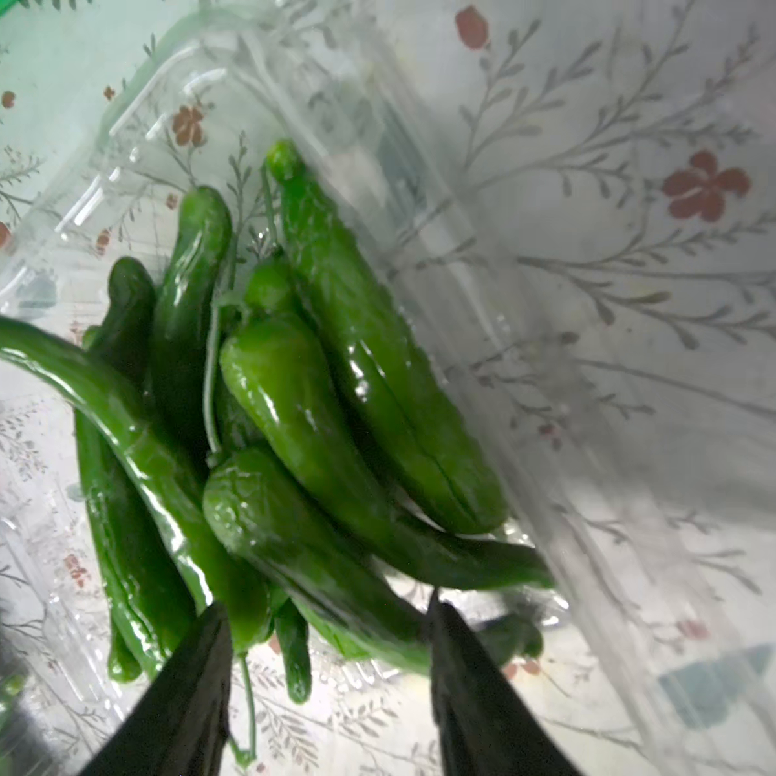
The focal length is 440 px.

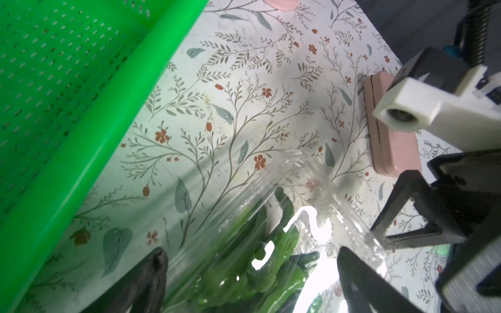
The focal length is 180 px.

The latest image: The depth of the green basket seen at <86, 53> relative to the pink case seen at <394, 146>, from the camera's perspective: closer.
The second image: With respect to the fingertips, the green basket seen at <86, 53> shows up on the left side of the frame.
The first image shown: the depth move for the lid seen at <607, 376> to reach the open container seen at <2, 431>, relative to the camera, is farther
